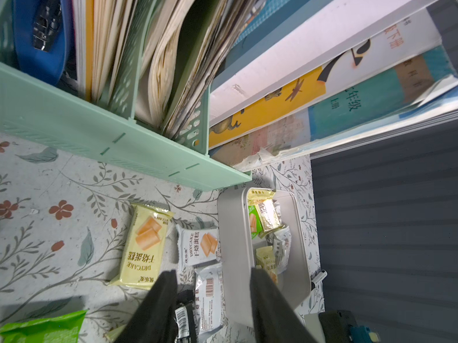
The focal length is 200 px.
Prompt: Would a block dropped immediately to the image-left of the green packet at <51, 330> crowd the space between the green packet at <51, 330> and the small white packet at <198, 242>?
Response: no

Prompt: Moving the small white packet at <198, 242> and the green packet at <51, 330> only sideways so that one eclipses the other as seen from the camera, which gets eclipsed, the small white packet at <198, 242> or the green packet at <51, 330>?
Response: the small white packet

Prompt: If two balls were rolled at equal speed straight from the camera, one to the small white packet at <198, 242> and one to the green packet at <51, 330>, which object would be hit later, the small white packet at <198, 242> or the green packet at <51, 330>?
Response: the small white packet

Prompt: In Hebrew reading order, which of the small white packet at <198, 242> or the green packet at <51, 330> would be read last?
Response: the green packet

